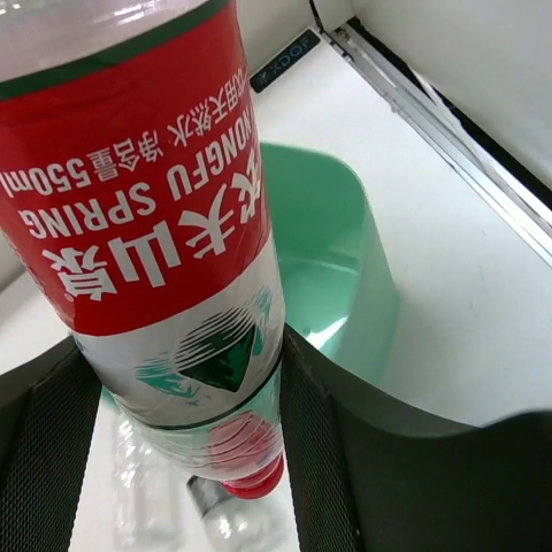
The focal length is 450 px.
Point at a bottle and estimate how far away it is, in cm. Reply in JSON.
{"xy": [92, 120], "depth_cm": 6.9}
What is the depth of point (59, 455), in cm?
9.9
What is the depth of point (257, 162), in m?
0.095
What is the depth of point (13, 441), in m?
0.076
